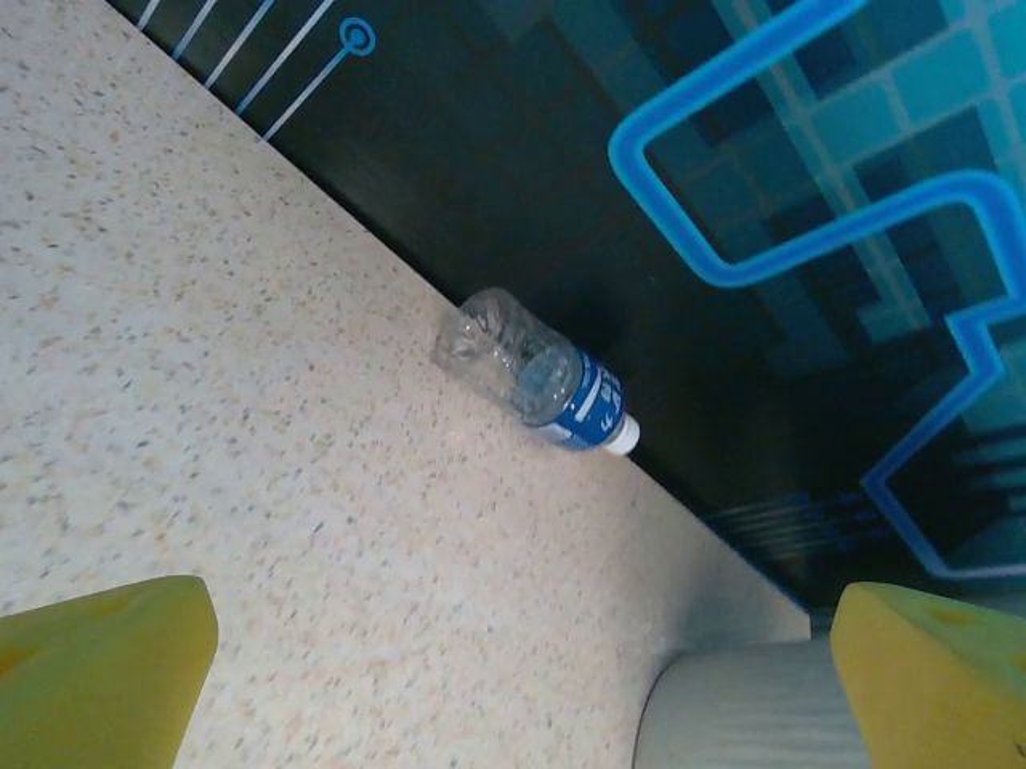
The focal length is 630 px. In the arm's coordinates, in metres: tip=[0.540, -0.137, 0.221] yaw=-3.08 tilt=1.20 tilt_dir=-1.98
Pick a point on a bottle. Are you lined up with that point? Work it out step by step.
Bottle: pixel (492, 345)
Spot straight below the gripper: (69, 667)
Offset right in the image ≈ 0.144 m
Offset up in the image ≈ 0.178 m
Image right, in the arm's axes = (cos(yaw), sin(yaw)) = (cos(-3.08), sin(-3.08)) = (-0.998, -0.062)
Image up, in the arm's axes = (-sin(yaw), cos(yaw)) = (0.062, -0.998)
Move = offset right × image right + offset up × image up = 0.144 × (-0.998, -0.062) + 0.178 × (0.062, -0.998) = (-0.133, -0.187) m
New position = tip + move = (0.540, -0.137) + (-0.133, -0.187) = (0.407, -0.324) m
Length of the move = √((-0.133)² + (-0.187)²) = 0.229 m
Lined up (within 0.02 m)? 0.229 ≥ 0.02, so no
